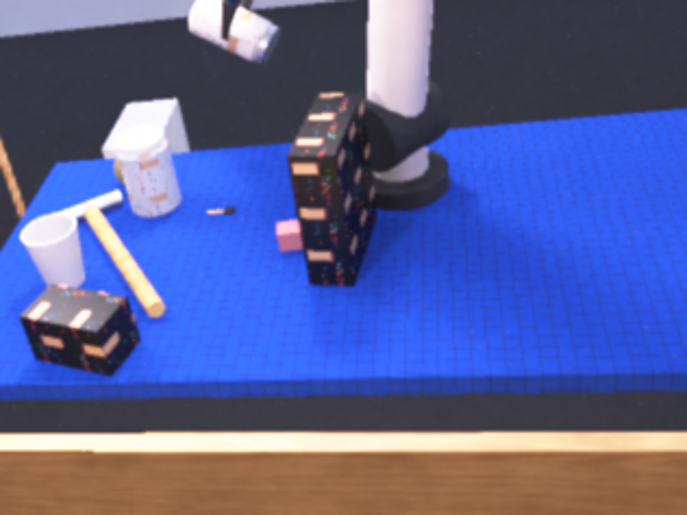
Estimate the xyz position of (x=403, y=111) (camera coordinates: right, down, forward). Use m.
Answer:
(0.081, -0.201, 1.322)

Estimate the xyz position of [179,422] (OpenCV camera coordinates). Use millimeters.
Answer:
(-405, 410, 2321)

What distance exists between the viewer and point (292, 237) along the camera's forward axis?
1331 mm

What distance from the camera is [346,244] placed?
1217 millimetres

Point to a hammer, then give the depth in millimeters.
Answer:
(116, 248), 1355 millimeters

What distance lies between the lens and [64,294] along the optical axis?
3.906 ft

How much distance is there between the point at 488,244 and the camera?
130.0 centimetres

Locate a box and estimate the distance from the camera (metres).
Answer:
[333, 190], 1.172 metres

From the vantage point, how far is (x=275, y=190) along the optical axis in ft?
4.874

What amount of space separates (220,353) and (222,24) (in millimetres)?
582

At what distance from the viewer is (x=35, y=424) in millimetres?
2367

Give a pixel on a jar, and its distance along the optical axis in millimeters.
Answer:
[148, 170], 1409 millimeters

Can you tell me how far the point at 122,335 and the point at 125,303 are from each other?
42 millimetres

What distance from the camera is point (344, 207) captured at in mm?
1194

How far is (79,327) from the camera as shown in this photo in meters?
1.130

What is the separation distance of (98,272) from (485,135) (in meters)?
0.647
